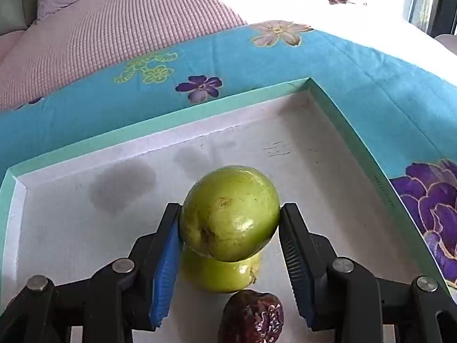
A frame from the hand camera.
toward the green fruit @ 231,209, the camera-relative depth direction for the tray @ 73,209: closer
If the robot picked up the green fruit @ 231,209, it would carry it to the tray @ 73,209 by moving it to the left in the frame.
